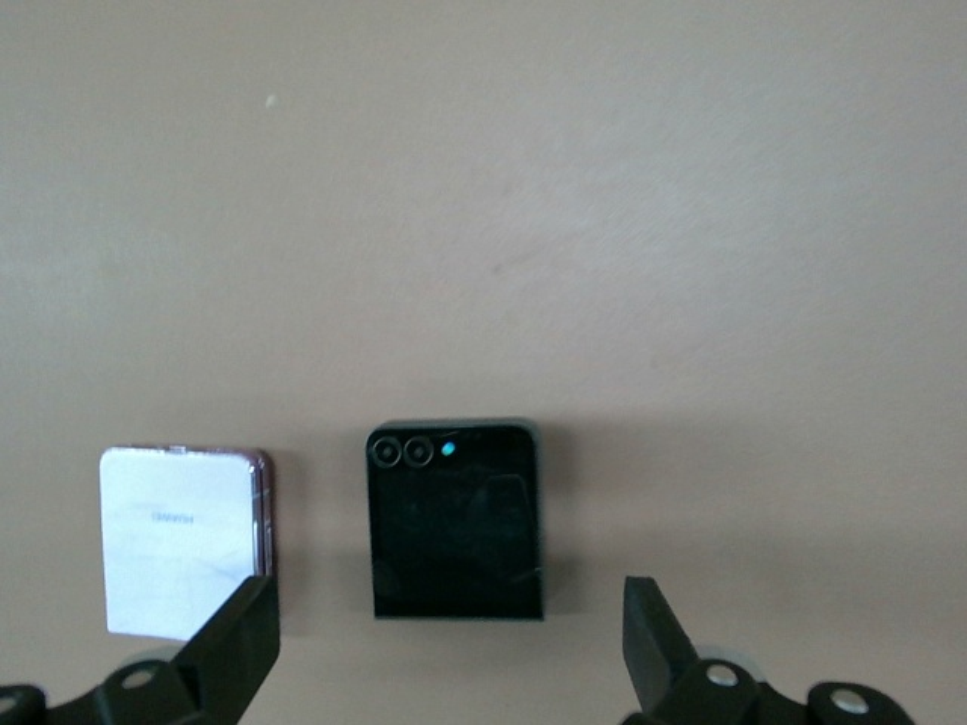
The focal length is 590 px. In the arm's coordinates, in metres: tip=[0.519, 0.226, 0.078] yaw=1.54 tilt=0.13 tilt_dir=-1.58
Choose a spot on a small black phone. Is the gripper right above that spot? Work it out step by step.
Small black phone: at (455, 484)
Spot straight below the gripper: (486, 507)
Gap right in the image ≈ -0.012 m
Gap up in the image ≈ 0.010 m
Image right, in the arm's axes = (cos(yaw), sin(yaw)) = (cos(1.54), sin(1.54)) = (0.031, 1.000)
Image up, in the arm's axes = (-sin(yaw), cos(yaw)) = (-1.000, 0.031)
Move = gap right * image right + gap up * image up = -0.012 * (0.031, 1.000) + 0.010 * (-1.000, 0.031) = (-0.010, -0.012) m
New position = tip + move = (0.519, 0.226) + (-0.010, -0.012) = (0.509, 0.214) m
Distance to move = sqrt((-0.010)^2 + (-0.012)^2) = 0.016 m
Lined up (within 0.02 m)? 0.016 < 0.02, so yes
